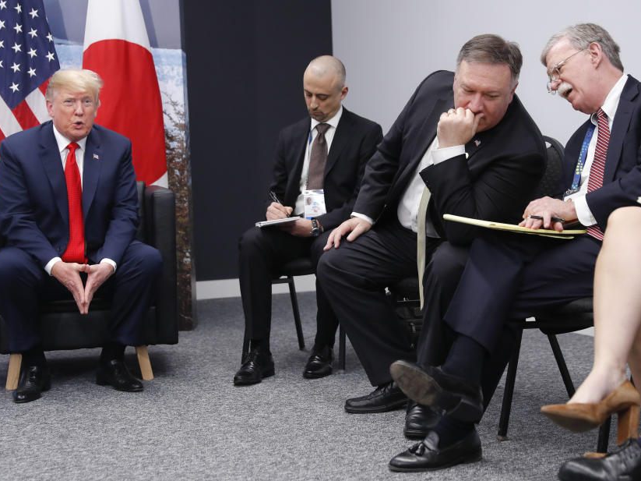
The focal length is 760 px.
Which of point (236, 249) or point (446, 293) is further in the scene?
point (236, 249)

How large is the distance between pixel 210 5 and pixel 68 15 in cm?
132

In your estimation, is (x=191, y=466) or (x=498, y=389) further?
(x=498, y=389)

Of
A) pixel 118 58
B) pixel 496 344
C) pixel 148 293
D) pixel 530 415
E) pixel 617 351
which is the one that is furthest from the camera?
pixel 118 58

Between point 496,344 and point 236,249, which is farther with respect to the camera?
point 236,249

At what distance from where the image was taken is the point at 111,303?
2988mm

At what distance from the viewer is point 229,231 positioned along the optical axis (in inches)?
207

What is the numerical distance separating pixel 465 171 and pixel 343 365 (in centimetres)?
124

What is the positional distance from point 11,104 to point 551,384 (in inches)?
117

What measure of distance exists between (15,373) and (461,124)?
1932 millimetres

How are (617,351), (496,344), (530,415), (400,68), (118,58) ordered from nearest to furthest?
(617,351), (496,344), (530,415), (118,58), (400,68)

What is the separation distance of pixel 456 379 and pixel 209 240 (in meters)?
3.59

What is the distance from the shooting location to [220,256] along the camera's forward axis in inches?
208

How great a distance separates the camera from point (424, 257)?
246 cm

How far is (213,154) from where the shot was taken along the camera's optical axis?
5.19 metres

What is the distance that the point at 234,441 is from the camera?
2.21 metres

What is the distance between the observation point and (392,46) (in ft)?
15.9

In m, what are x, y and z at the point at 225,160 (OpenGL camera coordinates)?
(-0.66, 0.55, -5.22)

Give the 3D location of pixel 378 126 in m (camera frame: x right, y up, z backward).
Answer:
(0.26, 0.50, -3.33)

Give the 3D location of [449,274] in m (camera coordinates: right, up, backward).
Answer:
(0.35, -0.09, -2.08)

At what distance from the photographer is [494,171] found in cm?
220

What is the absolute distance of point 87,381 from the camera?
3022 millimetres

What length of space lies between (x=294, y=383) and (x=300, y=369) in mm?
226
